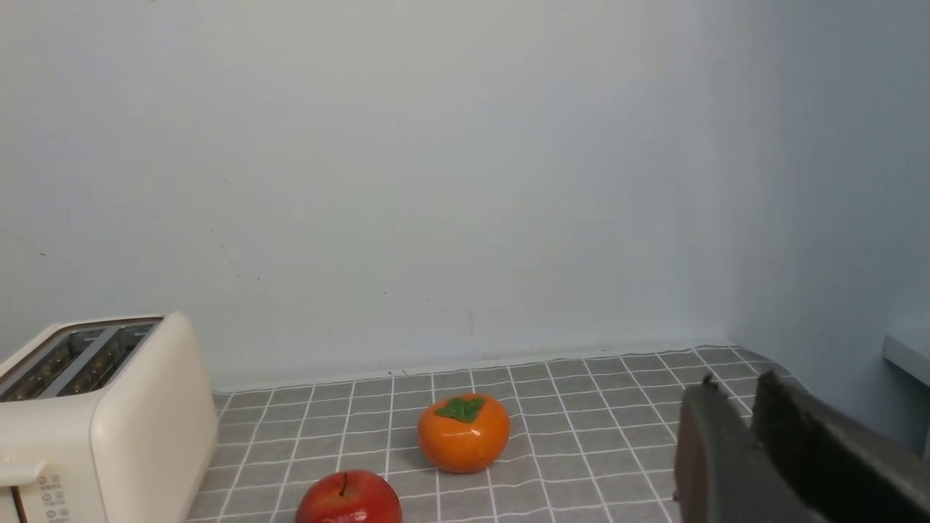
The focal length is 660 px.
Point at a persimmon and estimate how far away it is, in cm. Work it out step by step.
Pixel: (464, 432)
Endpoints: (418, 433), (509, 433)
Apparent size = 509 - 418 = 91 px
Actual size ~ 8.5 cm
Depth = focal length * actual size / apparent size = 660 * 8.5 / 91 = 61.6 cm
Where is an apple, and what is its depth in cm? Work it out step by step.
Pixel: (349, 498)
Endpoints: (304, 496), (397, 496)
Apparent size = 397 - 304 = 93 px
Actual size ~ 6.9 cm
Depth = focal length * actual size / apparent size = 660 * 6.9 / 93 = 49.0 cm
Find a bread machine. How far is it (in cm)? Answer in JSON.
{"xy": [102, 414], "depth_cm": 43.5}
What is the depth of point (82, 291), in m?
0.76
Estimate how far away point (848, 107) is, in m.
0.76
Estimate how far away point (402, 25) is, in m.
0.69
